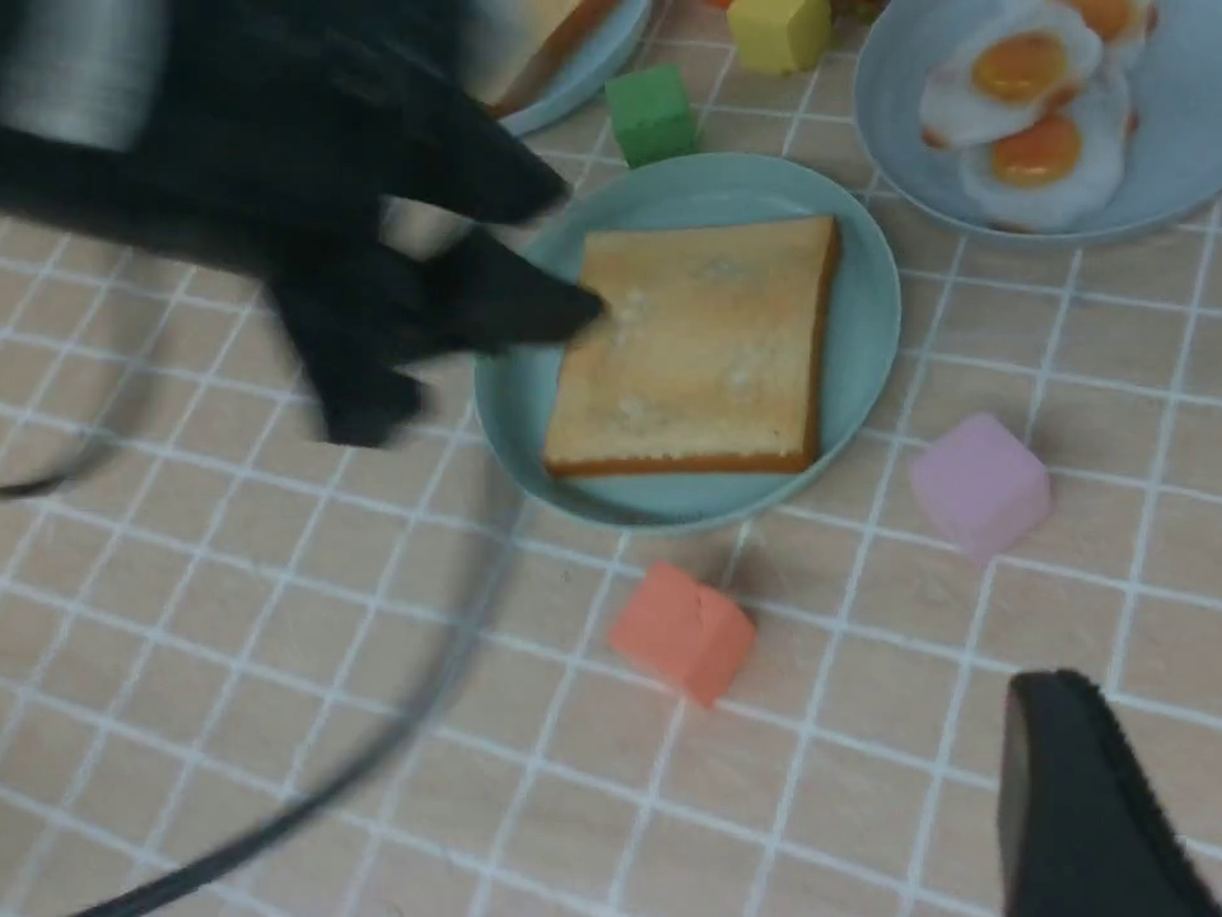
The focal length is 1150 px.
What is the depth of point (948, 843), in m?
0.380
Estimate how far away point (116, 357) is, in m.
0.588
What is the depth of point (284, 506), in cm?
51.8
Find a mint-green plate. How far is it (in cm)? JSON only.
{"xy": [867, 334], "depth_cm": 47.2}
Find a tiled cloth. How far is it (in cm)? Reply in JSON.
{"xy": [1186, 383], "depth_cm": 43.6}
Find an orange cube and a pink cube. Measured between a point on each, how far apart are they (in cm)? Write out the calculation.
Orange cube: pixel (681, 632), depth ≈ 40.2 cm
Pink cube: pixel (982, 484), depth ≈ 40.0 cm
Difference in the image plane ≈ 11.6 cm
Depth difference = 40.2 - 40.0 = 0.2 cm
Distance = √(difference in the image plane² + depth difference²) = √(11.6² + 0.2²) = 11.6 cm
